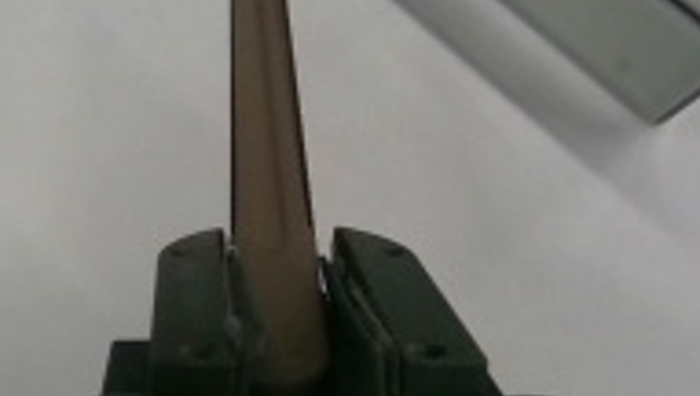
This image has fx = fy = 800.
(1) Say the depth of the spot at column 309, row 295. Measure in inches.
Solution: The camera is 3.8 inches from the spot at column 309, row 295.
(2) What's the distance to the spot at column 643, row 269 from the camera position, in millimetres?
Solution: Close to 189 millimetres.
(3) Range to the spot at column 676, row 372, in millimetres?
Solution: It's about 183 millimetres away.
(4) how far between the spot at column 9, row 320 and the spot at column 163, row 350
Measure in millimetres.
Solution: About 111 millimetres.
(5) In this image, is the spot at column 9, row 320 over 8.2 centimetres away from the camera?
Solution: yes
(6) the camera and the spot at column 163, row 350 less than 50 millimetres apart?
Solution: no
